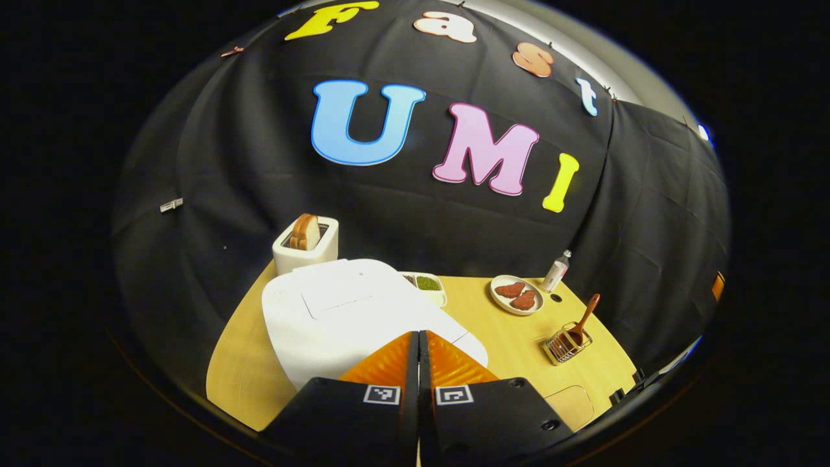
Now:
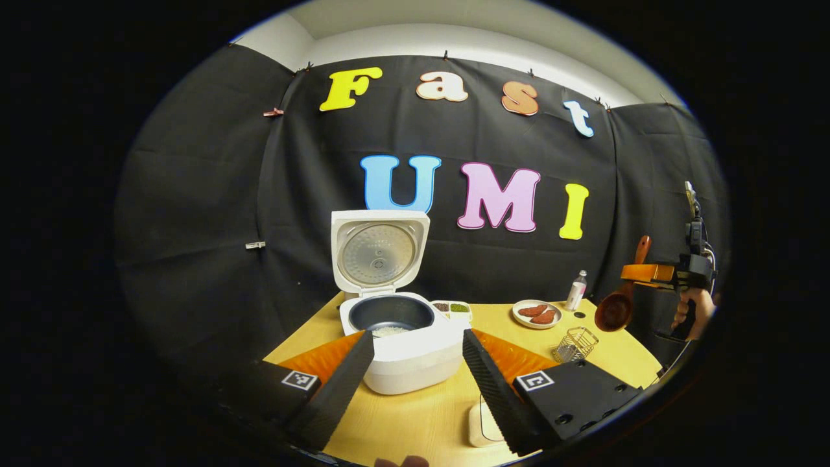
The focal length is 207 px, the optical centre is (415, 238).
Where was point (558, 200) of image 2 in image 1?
[550, 168]
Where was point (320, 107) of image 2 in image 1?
[286, 37]
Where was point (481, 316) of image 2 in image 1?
[455, 295]
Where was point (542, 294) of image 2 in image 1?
[513, 265]
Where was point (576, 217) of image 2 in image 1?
[562, 189]
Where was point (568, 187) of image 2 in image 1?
[562, 156]
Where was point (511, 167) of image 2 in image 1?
[510, 120]
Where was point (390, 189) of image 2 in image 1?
[349, 121]
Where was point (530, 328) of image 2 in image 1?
[511, 314]
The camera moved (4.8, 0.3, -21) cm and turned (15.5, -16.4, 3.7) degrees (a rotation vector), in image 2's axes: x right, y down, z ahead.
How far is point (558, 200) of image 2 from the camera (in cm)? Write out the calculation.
In image 1: (550, 168)
Lens distortion: too large to triangulate
Depth by eye ≈ 73.5 cm
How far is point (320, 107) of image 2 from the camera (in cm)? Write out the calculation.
In image 1: (286, 37)
Lens distortion: too large to triangulate
Depth by eye ≈ 71.8 cm
